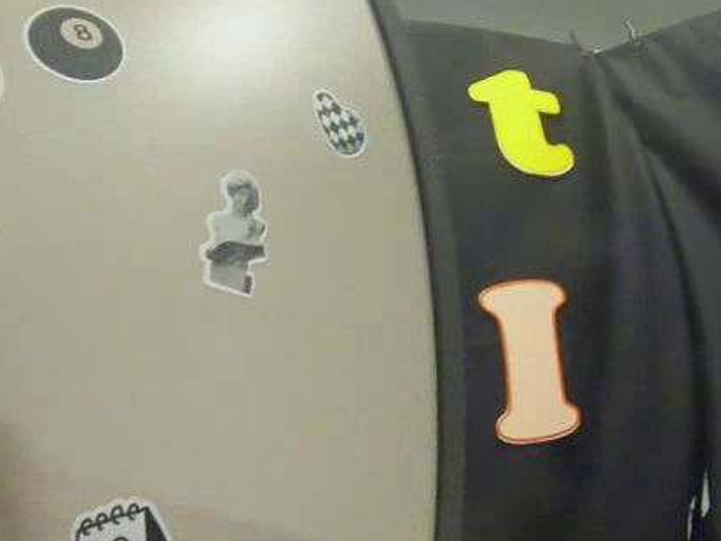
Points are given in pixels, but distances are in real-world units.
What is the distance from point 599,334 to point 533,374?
0.18m

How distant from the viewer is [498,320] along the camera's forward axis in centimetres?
95.5

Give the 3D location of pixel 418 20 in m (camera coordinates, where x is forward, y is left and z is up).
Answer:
(1.154, -0.172, 0.645)

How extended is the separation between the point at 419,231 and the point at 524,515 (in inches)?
30.10

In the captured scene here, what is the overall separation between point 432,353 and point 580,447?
2.467 feet

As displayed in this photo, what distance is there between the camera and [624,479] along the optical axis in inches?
36.24

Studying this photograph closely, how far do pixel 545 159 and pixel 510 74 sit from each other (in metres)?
0.24

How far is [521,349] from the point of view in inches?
37.55

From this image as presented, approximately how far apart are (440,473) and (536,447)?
2.173 feet

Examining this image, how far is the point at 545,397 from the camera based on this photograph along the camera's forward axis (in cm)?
94.5

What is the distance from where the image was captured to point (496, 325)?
951 millimetres

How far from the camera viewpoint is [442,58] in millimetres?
1118

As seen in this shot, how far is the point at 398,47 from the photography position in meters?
0.41

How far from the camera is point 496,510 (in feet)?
2.86

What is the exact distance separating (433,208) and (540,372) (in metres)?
0.68

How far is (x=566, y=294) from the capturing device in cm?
101.1

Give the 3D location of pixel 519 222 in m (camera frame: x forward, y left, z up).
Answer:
(1.026, -0.300, 0.113)

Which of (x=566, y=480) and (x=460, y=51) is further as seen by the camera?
(x=460, y=51)

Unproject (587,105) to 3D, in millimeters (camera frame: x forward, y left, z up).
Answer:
(1176, -543, 453)
